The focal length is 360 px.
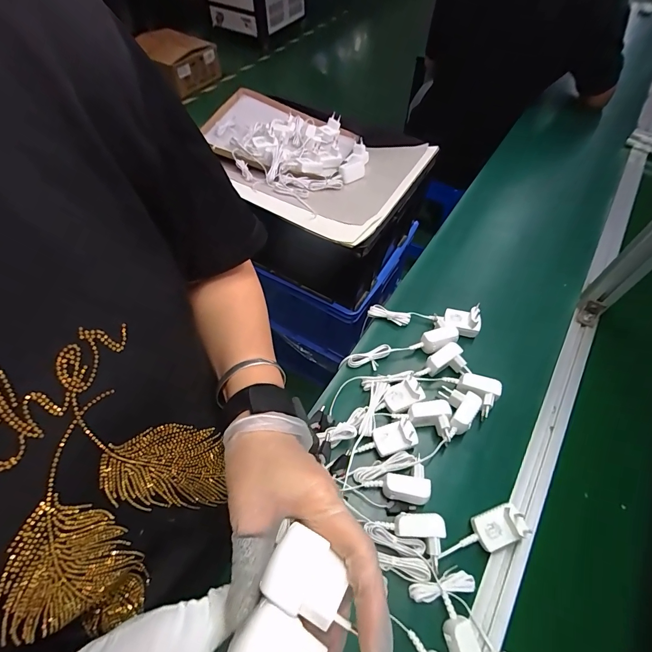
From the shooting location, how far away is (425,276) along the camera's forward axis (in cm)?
77.4

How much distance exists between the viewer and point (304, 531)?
20.2 centimetres

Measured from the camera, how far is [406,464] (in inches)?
19.45

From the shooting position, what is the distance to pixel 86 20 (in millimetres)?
155

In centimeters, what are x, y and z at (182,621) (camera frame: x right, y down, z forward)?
(-8.3, 17.1, 20.6)

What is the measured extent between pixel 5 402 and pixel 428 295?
70.8cm

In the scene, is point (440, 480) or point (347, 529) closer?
point (347, 529)

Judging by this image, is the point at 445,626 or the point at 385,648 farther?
the point at 445,626

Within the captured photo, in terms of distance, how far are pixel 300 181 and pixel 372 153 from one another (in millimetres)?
295

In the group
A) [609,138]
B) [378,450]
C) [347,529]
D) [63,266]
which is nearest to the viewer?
[347,529]

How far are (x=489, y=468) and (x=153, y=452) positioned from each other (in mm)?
453

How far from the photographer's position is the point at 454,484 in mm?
502

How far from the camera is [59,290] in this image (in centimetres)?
28.2

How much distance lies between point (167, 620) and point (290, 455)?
11.3 cm

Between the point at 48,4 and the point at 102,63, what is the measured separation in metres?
0.02

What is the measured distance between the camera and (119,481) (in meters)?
0.21

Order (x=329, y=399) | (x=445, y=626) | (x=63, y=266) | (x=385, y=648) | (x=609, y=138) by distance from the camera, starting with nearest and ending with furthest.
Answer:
(x=385, y=648), (x=63, y=266), (x=445, y=626), (x=329, y=399), (x=609, y=138)

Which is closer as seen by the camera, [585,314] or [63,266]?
[63,266]

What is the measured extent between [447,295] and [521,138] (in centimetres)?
68.7

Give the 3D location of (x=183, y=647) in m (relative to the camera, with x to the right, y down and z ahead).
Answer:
(-0.078, 0.176, 0.195)

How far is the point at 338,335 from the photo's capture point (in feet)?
3.82

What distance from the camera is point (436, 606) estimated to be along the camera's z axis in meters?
0.42

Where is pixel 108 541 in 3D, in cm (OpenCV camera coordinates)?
(-13.7, 13.6, 22.4)
